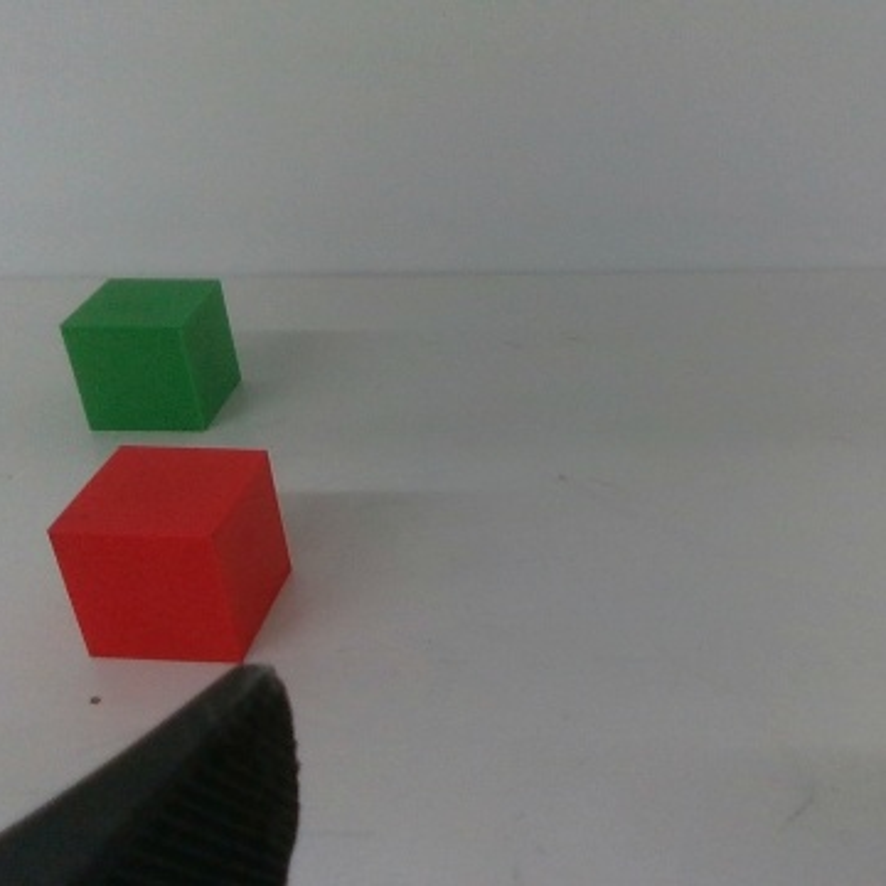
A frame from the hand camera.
Counting pixel columns from the left edge, does the green cube at column 151, row 353 come after the middle column?
no
To close up the packing gap between the gripper and the green cube at column 151, row 353, which direction should the green cube at column 151, row 353 be pushed, as seen from the camera, right or left?
right
